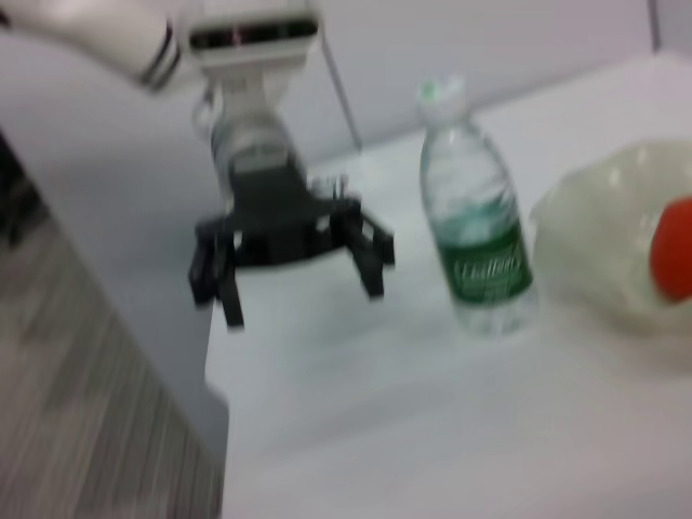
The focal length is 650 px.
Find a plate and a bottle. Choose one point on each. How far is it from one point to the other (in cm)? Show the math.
Plate: at (604, 243), depth ≈ 48.8 cm
Bottle: at (475, 233), depth ≈ 41.4 cm
Difference in the image plane ≈ 11.0 cm
Depth difference = 48.8 - 41.4 = 7.4 cm
Straight-line distance = √(difference in the image plane² + depth difference²) = √(11.0² + 7.4²) = 13.3 cm
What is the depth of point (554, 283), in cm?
49.0
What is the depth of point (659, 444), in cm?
34.2
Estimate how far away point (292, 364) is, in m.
0.501
